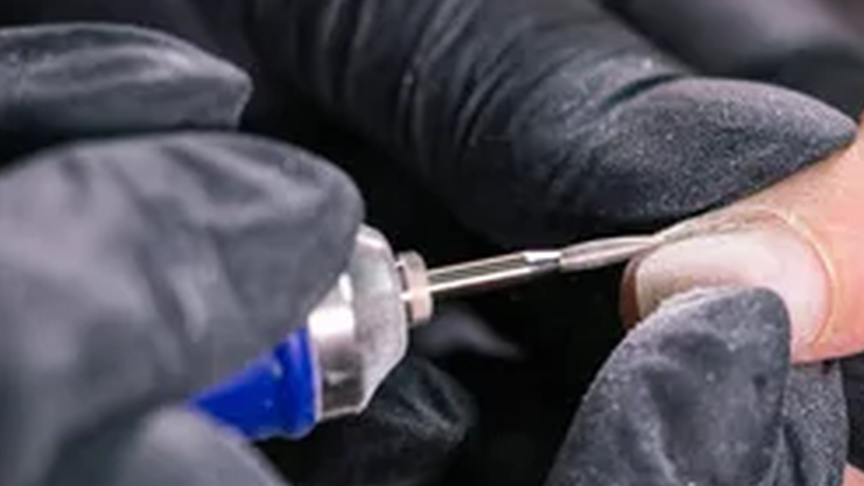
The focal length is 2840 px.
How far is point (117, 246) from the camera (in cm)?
16.2
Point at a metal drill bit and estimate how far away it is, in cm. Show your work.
Location: (533, 267)
Opposite edges: (425, 284), (659, 243)
Size in the image = sqrt((659 - 425)**2 + (284 - 243)**2) = 238 px
True size ~ 1.6 cm
Distance = focal length * true size / size in the image = 2840 * 1.6 / 238 = 19.1 cm
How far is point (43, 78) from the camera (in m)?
0.173
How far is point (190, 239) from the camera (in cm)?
16.6
